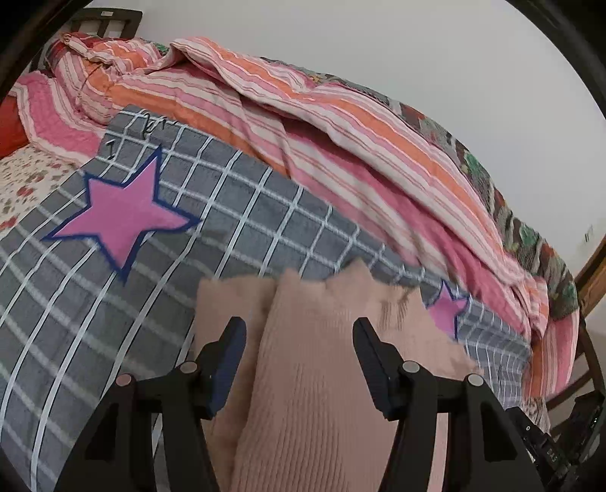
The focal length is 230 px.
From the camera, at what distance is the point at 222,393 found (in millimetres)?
73

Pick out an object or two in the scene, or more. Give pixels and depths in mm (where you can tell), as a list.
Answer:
- grey checked blanket (227, 211): 244 mm
- floral sheet (22, 177)
- footboard (591, 273)

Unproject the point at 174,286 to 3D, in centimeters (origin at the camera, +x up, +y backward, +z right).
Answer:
(-2.1, -18.4, -11.0)

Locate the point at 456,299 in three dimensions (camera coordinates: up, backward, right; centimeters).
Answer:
(-5.9, -31.1, 25.3)

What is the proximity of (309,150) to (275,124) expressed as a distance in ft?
0.18

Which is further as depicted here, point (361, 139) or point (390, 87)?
point (390, 87)

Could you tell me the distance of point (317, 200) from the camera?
266mm

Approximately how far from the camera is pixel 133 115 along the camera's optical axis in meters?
0.21

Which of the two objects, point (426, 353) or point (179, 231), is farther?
point (426, 353)

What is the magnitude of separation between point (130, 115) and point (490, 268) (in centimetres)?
62.4

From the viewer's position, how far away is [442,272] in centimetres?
31.8

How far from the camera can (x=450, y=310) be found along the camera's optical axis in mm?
316

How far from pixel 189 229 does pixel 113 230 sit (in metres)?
0.09

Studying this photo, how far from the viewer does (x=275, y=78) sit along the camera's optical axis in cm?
25.9

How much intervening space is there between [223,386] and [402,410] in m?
0.06

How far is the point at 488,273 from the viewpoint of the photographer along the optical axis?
0.32 meters

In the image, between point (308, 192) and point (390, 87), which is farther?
point (390, 87)

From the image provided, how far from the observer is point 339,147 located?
26.9 centimetres
